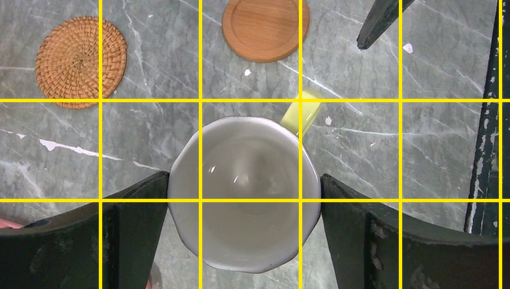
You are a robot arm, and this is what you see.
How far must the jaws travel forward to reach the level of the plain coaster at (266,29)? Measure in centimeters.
17.9 centimeters.
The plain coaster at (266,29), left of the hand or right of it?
The plain coaster at (266,29)? right.
